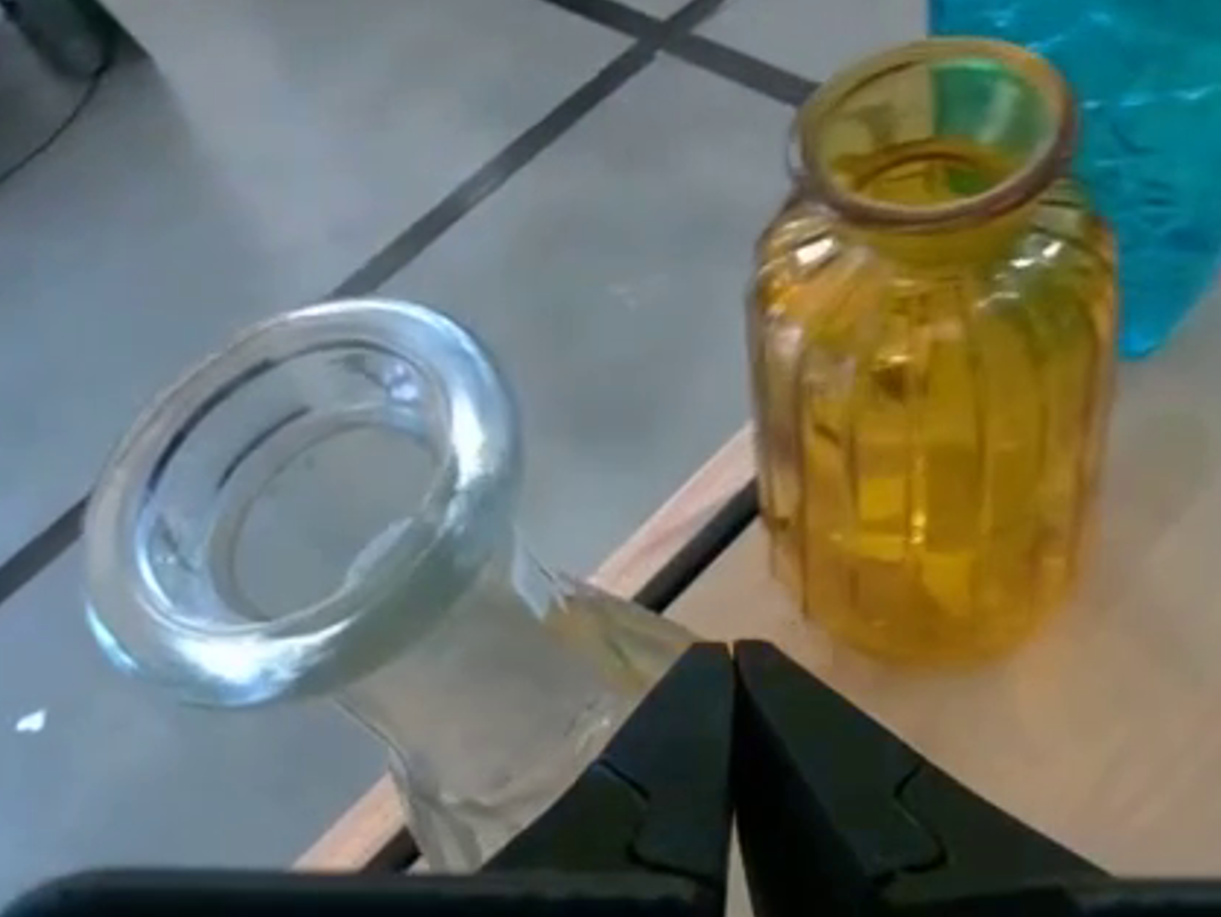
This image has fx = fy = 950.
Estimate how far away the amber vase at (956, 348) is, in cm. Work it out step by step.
Physical span ≈ 5.2 cm
Opposite edges: (752, 348), (1114, 348)
Span in pixels = 1114 − 752 = 362 px
Depth = focal length × physical span / span in pixels = 950 × 5.2 / 362 = 13.6 cm
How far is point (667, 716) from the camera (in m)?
0.08
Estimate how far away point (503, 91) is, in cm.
187.1
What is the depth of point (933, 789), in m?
0.07
